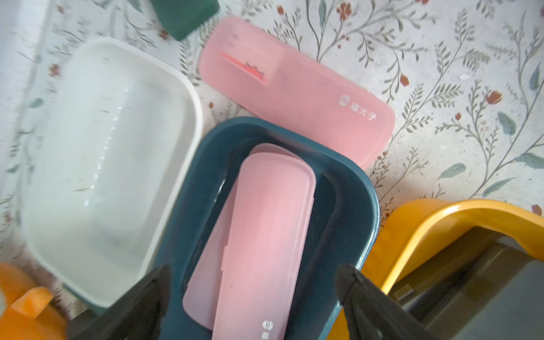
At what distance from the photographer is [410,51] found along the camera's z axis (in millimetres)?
190

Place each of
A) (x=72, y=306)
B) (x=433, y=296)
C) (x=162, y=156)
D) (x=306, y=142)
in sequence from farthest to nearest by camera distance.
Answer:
(x=72, y=306) → (x=162, y=156) → (x=433, y=296) → (x=306, y=142)

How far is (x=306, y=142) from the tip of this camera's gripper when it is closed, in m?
0.100

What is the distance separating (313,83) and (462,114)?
0.479ft

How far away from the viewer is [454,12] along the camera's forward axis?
0.596ft

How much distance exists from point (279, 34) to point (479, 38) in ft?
0.623

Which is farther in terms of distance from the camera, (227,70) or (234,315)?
(227,70)

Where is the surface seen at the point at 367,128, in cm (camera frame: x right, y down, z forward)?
(11.1, -3.8, 19.4)

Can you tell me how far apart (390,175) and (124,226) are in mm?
334

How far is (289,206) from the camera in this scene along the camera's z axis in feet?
0.623

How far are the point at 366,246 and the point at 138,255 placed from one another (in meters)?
0.276

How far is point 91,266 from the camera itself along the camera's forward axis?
0.231 metres

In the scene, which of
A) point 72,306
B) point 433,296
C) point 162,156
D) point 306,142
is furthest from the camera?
point 72,306

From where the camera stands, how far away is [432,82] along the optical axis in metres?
0.188

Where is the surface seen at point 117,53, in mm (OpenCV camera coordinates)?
(-141, -108, 190)

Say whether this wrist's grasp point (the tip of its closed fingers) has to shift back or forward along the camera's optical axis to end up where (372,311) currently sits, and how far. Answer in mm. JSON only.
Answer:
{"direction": "back", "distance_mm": 31}

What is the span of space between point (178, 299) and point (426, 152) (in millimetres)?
310

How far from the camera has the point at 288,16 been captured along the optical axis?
208 millimetres

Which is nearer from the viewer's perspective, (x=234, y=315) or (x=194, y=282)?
(x=234, y=315)

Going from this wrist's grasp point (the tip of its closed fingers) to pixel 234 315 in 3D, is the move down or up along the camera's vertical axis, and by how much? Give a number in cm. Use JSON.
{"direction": "down", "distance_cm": 9.4}

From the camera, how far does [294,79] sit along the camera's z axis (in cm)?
20.9

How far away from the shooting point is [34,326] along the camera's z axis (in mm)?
254

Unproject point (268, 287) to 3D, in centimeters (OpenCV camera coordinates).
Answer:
(1.0, 11.3, 19.4)

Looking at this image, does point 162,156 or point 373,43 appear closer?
point 373,43

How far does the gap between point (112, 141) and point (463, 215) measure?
1.318 ft

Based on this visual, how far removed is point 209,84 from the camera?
0.228m

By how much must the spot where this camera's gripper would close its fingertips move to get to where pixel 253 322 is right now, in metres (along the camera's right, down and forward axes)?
(-0.005, 0.099, 0.101)
